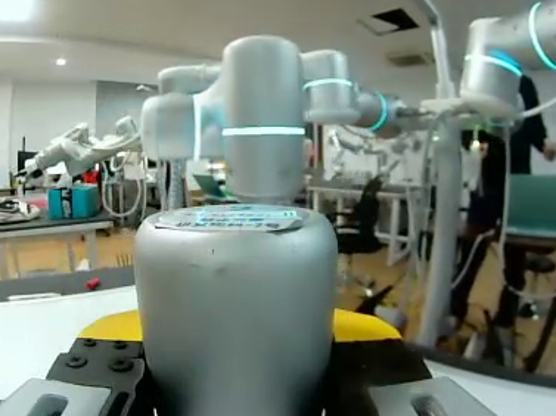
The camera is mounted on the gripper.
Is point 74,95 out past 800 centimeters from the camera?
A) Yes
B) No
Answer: B
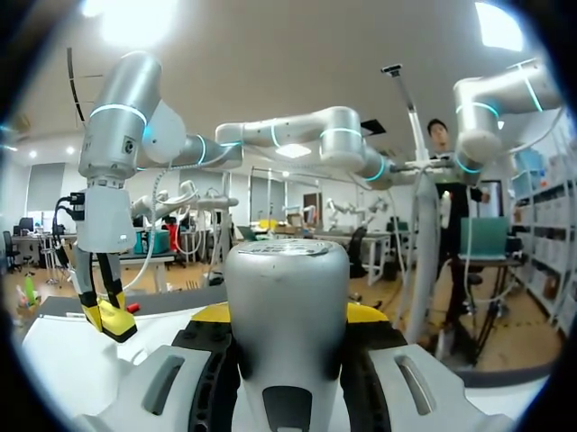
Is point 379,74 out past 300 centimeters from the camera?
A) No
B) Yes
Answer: A
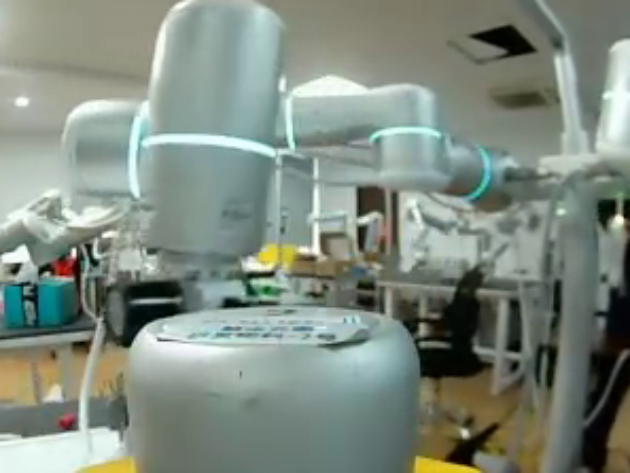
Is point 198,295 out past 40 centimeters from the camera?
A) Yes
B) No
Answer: B
